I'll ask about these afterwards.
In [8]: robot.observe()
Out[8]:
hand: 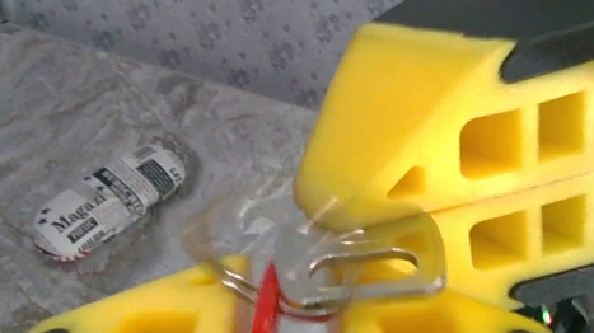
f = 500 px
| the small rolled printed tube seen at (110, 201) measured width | 6.3cm |
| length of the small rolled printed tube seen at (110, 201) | 15.9cm |
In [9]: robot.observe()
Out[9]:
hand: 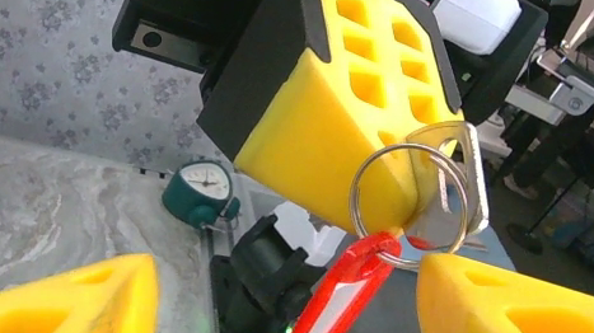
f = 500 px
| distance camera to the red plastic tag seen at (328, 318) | 10.3cm |
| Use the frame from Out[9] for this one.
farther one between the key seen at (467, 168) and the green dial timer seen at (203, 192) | the green dial timer |
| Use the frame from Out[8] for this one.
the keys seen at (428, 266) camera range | 7.3cm |
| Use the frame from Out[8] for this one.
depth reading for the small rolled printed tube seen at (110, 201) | 46.6cm |
